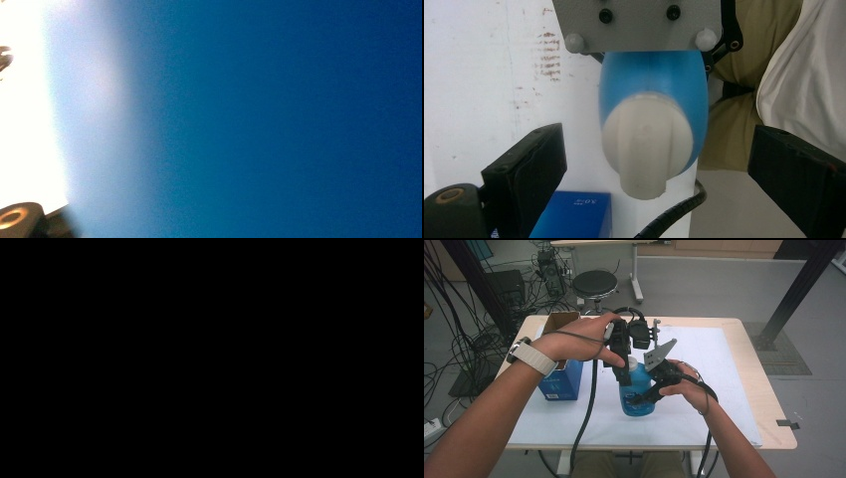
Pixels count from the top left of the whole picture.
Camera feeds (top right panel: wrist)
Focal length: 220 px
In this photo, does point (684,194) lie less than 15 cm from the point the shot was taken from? no
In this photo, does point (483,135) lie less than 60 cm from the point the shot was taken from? yes
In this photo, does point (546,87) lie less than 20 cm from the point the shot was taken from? no
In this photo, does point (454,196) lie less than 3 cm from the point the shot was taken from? no
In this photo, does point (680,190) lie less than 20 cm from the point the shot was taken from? no
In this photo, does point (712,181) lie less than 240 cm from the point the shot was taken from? yes
